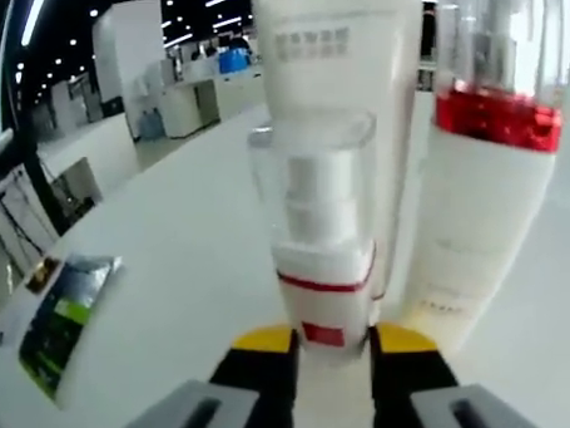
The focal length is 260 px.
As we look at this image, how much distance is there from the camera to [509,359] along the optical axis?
89 millimetres

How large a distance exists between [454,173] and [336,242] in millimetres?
36

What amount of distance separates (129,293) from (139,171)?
1900 millimetres

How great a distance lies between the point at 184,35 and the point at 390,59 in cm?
609.1

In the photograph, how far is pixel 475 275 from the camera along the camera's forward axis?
6.8 centimetres

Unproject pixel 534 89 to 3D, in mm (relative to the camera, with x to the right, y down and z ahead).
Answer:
(62, -33, 39)

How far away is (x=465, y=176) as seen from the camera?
0.056 m

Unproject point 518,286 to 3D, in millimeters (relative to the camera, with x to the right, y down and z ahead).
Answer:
(157, 53, 123)

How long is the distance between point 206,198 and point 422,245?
25.1 centimetres

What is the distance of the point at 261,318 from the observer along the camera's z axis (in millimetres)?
154

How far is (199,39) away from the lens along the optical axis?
4482 millimetres

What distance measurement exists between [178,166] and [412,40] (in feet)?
1.300

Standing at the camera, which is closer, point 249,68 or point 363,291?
point 363,291

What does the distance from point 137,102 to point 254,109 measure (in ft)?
13.390

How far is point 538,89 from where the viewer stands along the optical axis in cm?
3.8

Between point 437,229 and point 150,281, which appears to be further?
point 150,281

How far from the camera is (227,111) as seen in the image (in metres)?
2.793

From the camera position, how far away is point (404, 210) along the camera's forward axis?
0.215 metres

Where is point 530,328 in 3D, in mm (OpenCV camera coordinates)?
(146, 74, 96)

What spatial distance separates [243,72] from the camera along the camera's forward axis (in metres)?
2.505

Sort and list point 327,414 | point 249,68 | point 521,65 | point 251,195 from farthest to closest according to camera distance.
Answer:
point 249,68 > point 251,195 > point 327,414 > point 521,65

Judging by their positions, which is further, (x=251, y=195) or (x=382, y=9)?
(x=251, y=195)

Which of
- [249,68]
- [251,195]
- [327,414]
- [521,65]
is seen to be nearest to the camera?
[521,65]
